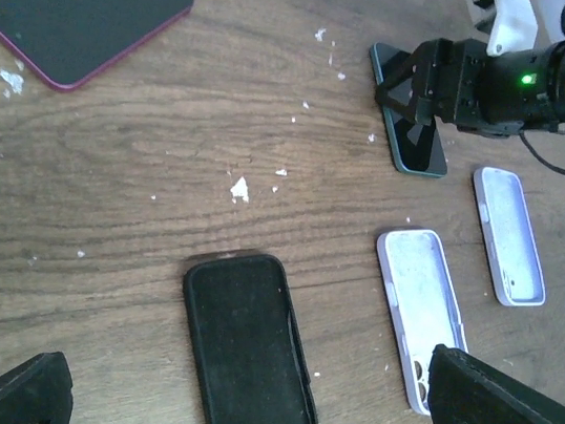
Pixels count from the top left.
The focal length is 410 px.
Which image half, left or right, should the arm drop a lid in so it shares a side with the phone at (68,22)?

Left.

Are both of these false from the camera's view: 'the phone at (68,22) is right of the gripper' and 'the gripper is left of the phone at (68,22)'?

Yes.

